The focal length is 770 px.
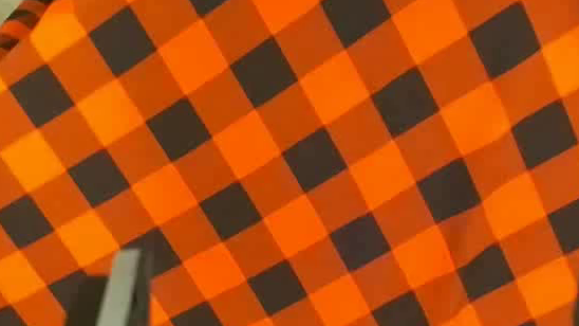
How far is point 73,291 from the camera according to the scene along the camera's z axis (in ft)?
2.197

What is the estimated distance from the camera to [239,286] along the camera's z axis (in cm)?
65.9

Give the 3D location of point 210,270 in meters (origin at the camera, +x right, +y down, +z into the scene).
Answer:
(-0.068, 0.091, 0.654)

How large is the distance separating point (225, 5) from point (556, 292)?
350 mm

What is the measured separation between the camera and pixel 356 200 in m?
0.624

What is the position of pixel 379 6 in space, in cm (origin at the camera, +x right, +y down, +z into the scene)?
(6.3, -11.1, 56.7)

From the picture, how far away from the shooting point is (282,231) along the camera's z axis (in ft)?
2.090

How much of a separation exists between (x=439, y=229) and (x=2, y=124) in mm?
363

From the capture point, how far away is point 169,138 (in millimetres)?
612

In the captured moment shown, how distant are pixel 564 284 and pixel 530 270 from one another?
0.098ft

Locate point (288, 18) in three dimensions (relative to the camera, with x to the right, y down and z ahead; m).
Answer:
(-0.001, -0.105, 0.573)

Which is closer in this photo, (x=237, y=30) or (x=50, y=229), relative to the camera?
(x=237, y=30)

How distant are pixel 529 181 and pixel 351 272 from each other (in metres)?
0.156

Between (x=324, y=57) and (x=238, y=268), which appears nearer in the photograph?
(x=324, y=57)

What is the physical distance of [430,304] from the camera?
65.5cm

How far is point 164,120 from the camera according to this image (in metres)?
0.607

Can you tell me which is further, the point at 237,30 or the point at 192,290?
the point at 192,290

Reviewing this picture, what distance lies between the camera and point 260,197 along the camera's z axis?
62.7cm

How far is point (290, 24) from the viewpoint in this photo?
574mm

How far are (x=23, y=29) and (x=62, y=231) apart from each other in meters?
0.217

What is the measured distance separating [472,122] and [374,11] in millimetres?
112
